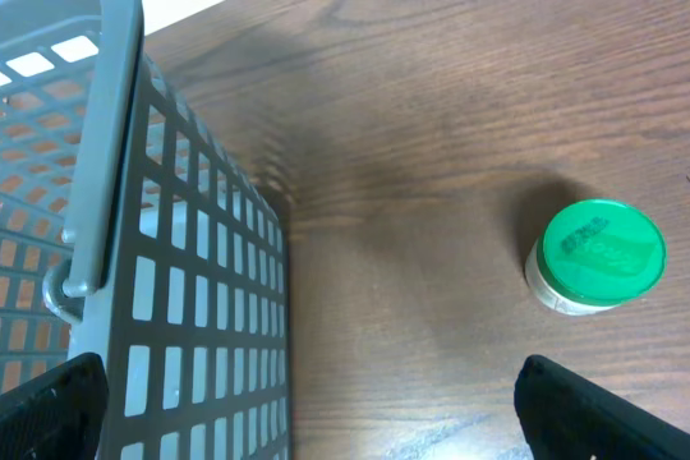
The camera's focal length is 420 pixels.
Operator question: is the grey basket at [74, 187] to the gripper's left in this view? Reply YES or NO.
YES.
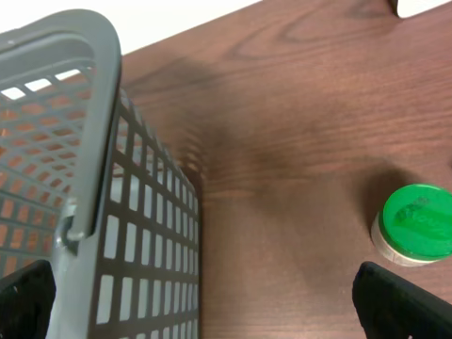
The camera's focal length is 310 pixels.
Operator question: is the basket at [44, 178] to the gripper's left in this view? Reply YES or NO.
YES.
